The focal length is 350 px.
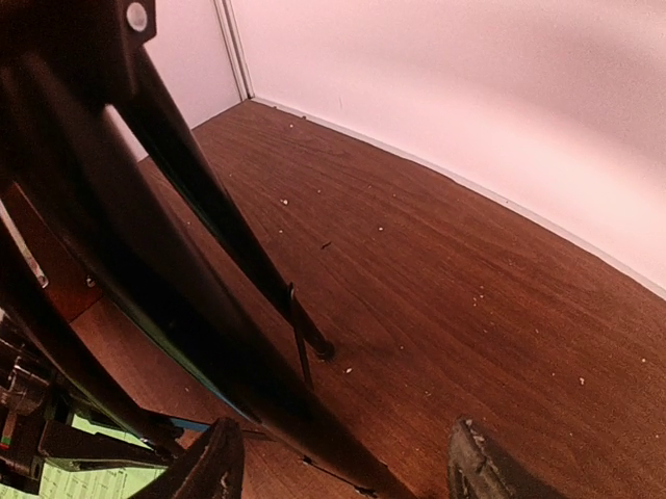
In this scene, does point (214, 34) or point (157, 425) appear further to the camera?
point (214, 34)

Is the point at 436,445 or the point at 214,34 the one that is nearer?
the point at 436,445

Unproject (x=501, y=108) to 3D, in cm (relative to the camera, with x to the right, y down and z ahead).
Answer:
(19.8, -16.9, 37.6)

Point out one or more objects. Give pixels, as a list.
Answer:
- side leg (156, 260)

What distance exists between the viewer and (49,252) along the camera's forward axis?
326 millimetres

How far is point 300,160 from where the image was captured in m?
0.535

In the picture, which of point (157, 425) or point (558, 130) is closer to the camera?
point (157, 425)

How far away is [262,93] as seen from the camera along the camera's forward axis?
74.5 centimetres

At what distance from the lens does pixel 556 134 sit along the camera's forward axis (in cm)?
33.9

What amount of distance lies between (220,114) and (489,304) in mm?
645

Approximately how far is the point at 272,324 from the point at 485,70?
37.8cm

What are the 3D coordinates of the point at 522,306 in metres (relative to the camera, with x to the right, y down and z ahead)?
(0.190, 0.060, 0.326)

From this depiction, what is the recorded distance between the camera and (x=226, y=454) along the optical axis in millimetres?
80

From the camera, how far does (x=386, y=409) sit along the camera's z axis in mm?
279

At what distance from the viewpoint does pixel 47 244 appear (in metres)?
0.321

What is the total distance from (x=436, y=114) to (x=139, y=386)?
49.7 cm

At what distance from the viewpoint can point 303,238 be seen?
0.422 metres

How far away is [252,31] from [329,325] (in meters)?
0.621
